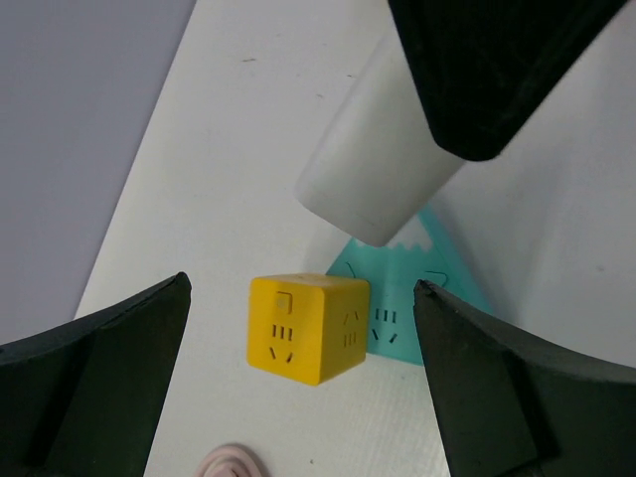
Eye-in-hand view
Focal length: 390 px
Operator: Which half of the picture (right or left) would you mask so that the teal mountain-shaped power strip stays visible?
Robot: left
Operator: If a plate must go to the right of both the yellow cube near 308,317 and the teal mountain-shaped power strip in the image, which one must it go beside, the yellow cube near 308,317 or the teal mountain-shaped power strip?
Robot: the teal mountain-shaped power strip
